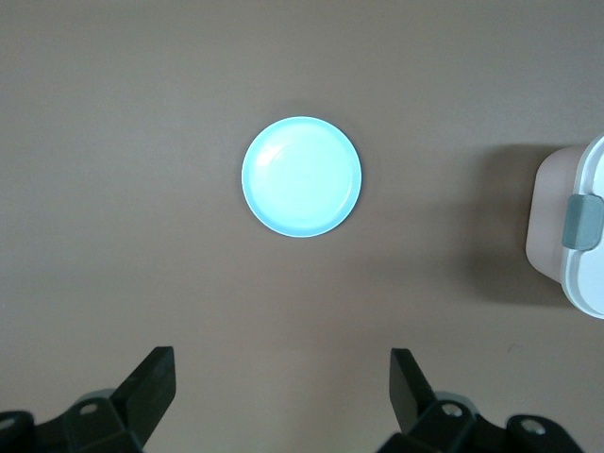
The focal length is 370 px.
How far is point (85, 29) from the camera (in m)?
0.563
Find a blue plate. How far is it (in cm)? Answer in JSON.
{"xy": [300, 176], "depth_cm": 57.7}
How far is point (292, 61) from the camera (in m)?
0.558
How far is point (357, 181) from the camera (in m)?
0.566
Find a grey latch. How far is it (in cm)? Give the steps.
Position in the image: (584, 222)
Edges: (579, 250), (588, 195)
Apparent span = √((588 - 579)² + (250 - 195)²) = 56 px
Real span ≈ 6.5 cm
Distance from the camera = focal length · real span / apparent span = 370 · 6.5 / 56 = 42.9 cm
